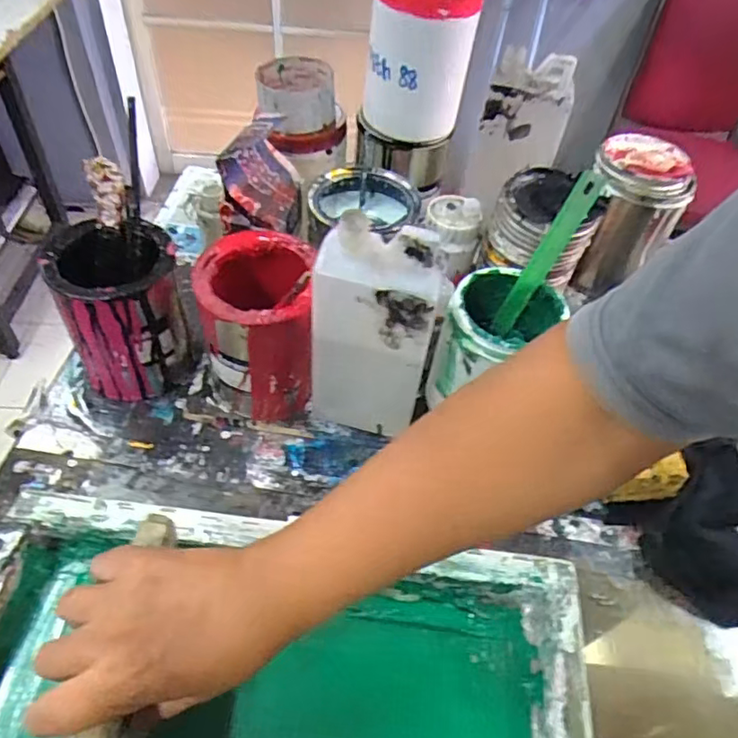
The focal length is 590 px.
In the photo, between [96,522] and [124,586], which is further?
[96,522]

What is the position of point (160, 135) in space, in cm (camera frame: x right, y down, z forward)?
(-76.1, -85.2, 213.5)

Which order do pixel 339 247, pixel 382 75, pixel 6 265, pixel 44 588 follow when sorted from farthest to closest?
pixel 6 265, pixel 382 75, pixel 44 588, pixel 339 247

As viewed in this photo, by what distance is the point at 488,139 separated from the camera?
0.67 metres

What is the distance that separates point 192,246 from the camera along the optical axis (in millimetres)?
739

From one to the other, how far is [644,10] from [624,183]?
1.42 meters

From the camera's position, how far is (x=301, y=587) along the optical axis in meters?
0.32

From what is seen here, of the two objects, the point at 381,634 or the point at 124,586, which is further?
the point at 381,634

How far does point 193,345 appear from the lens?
0.63 m

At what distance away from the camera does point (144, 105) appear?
2029mm

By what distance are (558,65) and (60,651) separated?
683 mm

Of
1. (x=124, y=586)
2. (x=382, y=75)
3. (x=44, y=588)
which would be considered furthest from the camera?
(x=382, y=75)

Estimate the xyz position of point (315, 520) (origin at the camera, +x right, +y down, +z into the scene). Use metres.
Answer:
(-0.031, 0.087, 0.338)

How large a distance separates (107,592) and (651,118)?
2.19 meters

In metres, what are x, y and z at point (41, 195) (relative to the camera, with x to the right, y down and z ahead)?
(-1.038, -0.551, 1.858)

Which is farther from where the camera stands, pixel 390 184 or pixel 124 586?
pixel 390 184

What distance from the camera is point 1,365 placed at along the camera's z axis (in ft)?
5.41

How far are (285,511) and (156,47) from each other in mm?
1910

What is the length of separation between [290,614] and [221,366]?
25.3 centimetres

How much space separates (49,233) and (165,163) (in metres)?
0.51

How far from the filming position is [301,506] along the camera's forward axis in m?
0.53

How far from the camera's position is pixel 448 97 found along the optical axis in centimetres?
59.6

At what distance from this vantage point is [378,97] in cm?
59.8
